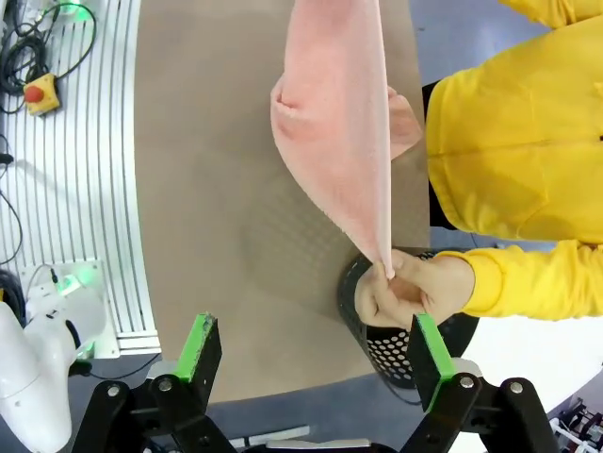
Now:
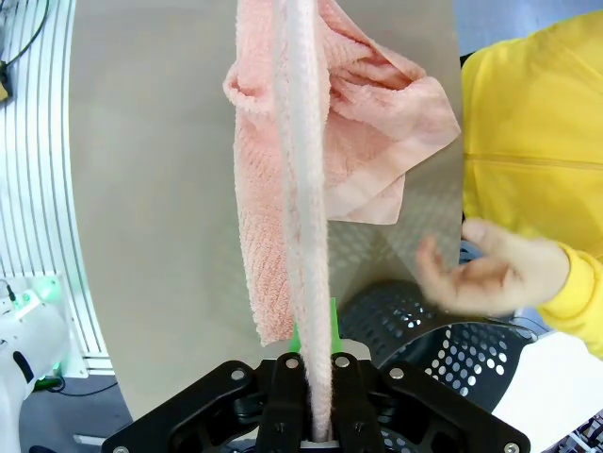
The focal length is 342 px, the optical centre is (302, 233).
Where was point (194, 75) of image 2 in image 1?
[235, 96]
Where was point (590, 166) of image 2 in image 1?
[513, 145]
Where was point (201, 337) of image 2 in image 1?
[236, 296]
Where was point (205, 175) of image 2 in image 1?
[244, 167]
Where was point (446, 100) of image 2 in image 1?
[410, 111]
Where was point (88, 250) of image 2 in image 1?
[146, 226]
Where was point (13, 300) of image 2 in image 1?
[56, 283]
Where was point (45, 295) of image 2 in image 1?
[85, 279]
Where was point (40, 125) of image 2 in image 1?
[90, 131]
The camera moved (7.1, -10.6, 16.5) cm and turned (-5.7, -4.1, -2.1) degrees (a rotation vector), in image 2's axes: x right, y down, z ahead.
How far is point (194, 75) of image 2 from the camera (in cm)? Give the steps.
Same point in image 1: (235, 96)
Lens distortion: too large to triangulate
Depth ≈ 40.9 cm
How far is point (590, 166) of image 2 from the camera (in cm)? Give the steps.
Same point in image 1: (513, 145)
Lens distortion: too large to triangulate
Depth ≈ 28.9 cm
